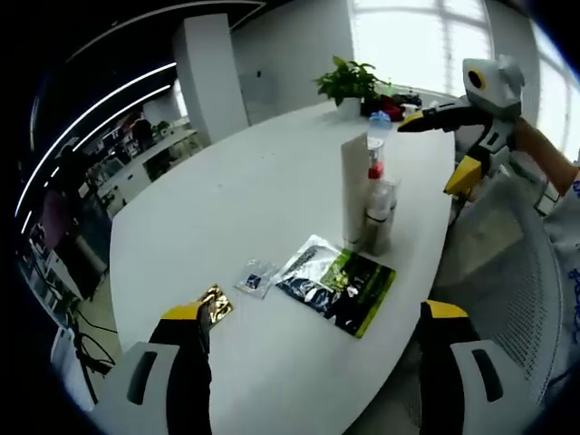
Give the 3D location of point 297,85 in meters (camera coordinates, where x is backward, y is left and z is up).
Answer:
(-2.255, 0.165, 1.987)

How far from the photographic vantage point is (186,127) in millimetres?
3446

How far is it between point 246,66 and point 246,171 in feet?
10.223

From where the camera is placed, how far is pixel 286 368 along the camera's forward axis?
0.618 feet

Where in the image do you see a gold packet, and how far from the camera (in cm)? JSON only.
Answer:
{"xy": [216, 303], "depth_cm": 26.5}

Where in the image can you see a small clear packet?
(256, 276)

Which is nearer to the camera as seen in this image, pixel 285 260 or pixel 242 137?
pixel 285 260

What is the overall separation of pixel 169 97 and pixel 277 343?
18.827 feet

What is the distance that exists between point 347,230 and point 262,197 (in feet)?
0.865

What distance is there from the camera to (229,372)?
183 millimetres

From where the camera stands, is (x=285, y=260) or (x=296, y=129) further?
(x=296, y=129)

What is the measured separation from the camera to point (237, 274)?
11.99 inches

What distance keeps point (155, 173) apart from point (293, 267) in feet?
10.381

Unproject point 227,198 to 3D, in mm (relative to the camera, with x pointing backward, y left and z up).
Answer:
(-485, 223, 69)

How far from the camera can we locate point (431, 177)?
443 mm

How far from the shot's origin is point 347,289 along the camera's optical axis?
10.20 inches

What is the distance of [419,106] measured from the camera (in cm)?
115.2

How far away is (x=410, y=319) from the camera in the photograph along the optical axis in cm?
21.0

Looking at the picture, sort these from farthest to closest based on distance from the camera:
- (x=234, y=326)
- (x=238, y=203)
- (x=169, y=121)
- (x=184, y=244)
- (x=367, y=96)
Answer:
(x=169, y=121), (x=367, y=96), (x=238, y=203), (x=184, y=244), (x=234, y=326)
